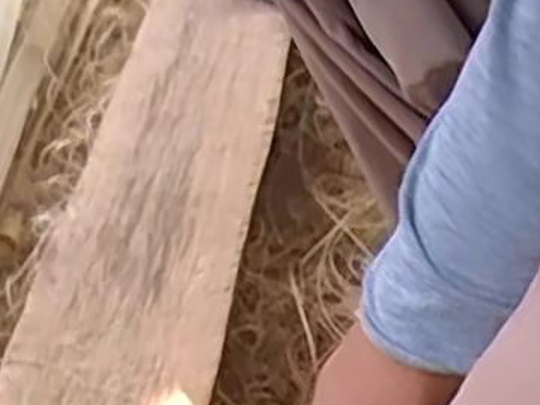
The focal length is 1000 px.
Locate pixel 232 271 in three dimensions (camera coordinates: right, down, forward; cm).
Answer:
(-2.4, 4.4, 63.5)

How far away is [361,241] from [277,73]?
0.484 ft

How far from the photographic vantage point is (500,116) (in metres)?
0.271

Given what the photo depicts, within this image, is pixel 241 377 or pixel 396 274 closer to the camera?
pixel 396 274

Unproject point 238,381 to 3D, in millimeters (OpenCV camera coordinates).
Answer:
(-22, 124, 689)

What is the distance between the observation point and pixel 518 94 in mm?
269

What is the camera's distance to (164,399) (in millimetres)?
562

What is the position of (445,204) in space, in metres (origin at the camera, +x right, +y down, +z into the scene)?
(0.048, 0.001, 0.283)

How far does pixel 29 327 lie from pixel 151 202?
4.91 inches

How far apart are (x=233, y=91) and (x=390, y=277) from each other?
489mm

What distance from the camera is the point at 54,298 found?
0.611 m

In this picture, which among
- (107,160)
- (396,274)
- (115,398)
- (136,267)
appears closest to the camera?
(396,274)

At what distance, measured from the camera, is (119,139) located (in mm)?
730

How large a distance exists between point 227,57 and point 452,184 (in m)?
0.536

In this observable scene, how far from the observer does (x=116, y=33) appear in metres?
0.897

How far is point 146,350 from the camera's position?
587 millimetres

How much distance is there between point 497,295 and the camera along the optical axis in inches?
10.58

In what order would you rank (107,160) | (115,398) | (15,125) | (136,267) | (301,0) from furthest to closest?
(15,125)
(107,160)
(136,267)
(115,398)
(301,0)

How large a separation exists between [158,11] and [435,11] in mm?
498

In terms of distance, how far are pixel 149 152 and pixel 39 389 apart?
21.6 cm

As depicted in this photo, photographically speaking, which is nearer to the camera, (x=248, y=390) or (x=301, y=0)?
(x=301, y=0)

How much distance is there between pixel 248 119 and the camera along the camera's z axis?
0.737 m

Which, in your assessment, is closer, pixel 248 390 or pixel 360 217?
pixel 248 390
